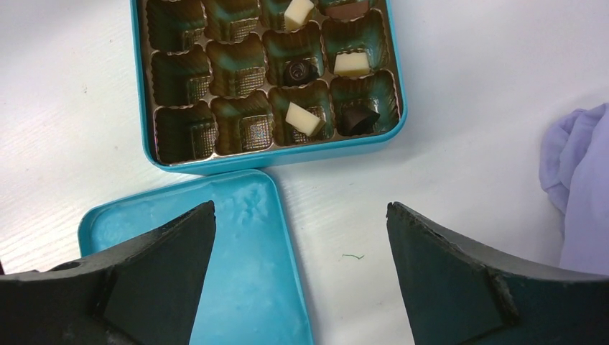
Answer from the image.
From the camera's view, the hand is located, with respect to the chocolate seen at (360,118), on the left.
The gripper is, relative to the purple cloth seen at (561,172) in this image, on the left.
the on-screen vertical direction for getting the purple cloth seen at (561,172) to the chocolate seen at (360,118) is up
